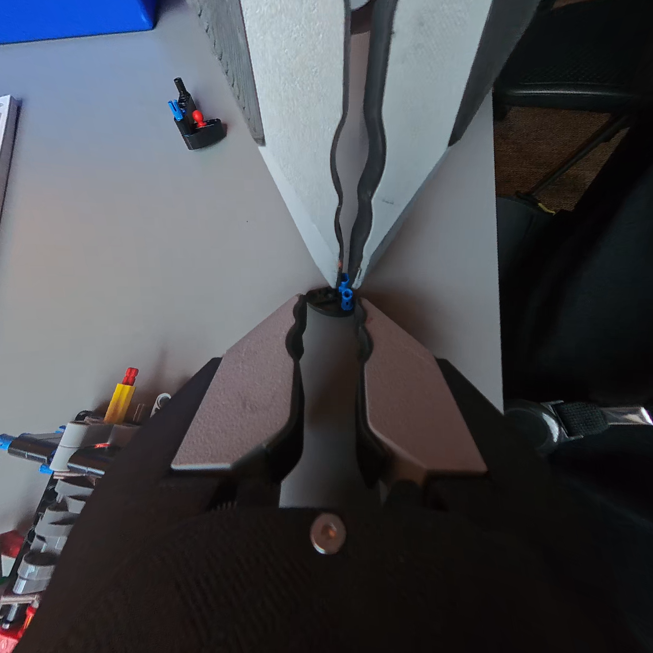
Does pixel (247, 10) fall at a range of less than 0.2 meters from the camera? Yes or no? Yes.
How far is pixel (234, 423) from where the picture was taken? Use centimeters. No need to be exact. 7 centimeters.
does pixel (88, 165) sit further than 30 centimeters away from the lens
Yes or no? No.
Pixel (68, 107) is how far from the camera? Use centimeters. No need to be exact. 20 centimeters.
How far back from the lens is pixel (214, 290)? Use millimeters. 162 millimeters.
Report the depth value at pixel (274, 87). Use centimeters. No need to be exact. 8 centimeters.
